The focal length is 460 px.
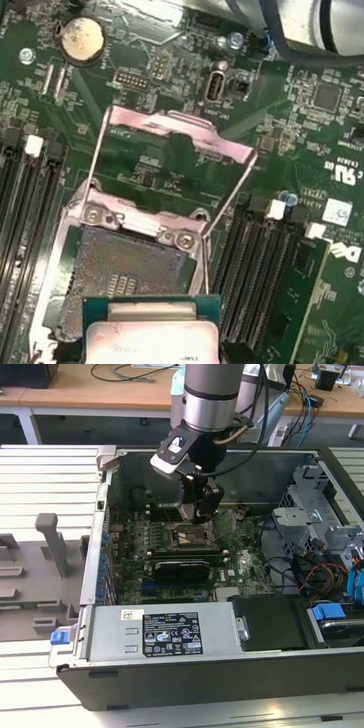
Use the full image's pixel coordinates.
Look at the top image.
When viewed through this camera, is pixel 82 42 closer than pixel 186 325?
No

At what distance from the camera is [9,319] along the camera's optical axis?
0.217 m

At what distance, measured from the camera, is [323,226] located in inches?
9.54

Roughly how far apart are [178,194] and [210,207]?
1.7 cm

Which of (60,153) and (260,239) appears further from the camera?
(260,239)

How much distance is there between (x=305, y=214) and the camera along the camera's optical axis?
8.91 inches

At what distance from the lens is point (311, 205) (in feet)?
0.789

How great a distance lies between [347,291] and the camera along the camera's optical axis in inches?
9.69

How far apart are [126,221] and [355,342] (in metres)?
0.136

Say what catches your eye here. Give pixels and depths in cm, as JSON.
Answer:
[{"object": "open socket", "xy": [127, 269], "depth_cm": 22.4}, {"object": "green motherboard", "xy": [277, 122], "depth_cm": 23.5}]

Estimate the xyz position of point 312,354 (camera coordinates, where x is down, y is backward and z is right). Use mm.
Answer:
(90, -246, 67)

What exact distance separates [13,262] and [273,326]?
5.19 inches

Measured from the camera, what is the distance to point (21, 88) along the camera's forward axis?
0.214 m

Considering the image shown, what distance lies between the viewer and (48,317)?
0.221 m

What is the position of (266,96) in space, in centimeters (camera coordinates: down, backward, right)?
(-4.2, -23.4, 4.1)

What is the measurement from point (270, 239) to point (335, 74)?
0.089 meters

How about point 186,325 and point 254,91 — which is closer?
point 186,325

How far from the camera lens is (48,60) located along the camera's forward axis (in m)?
0.216
